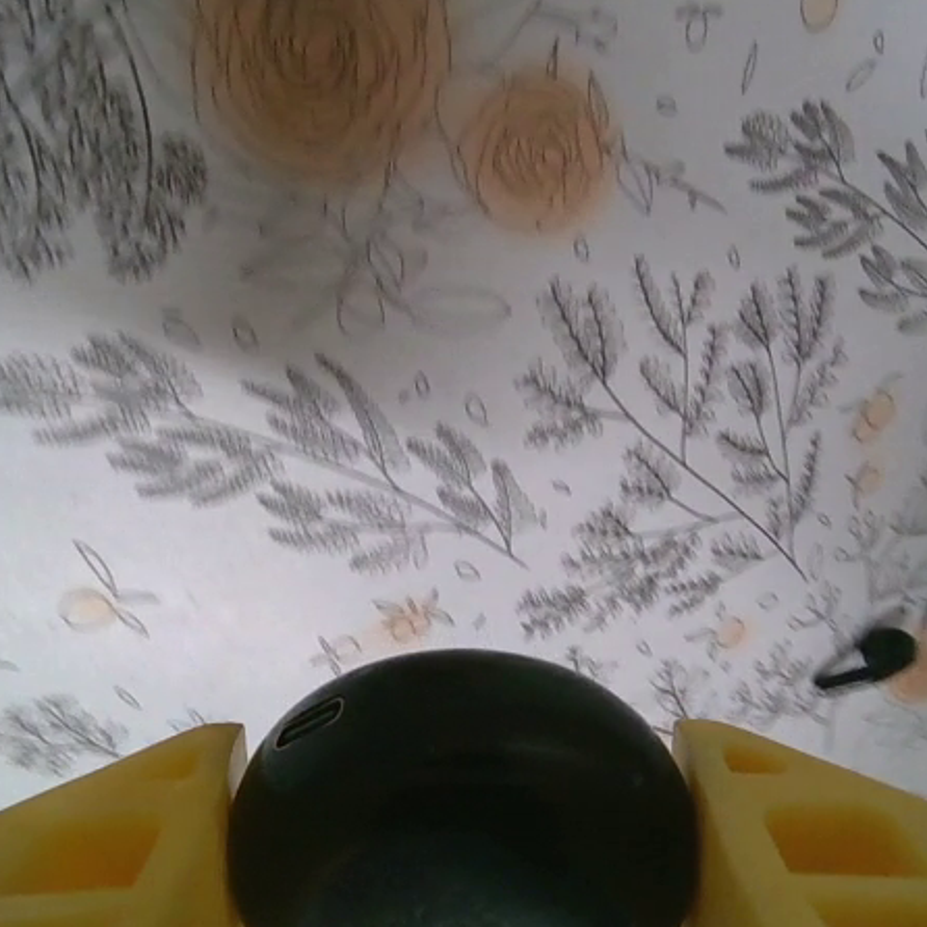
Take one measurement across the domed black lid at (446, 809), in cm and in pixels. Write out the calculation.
Real size ≈ 4.5 cm
Edge pixels: (233, 809), (693, 809)
Size in pixels = 693 - 233 = 460 px
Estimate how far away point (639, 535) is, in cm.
19.2
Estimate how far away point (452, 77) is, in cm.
13.4
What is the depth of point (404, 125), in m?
0.134
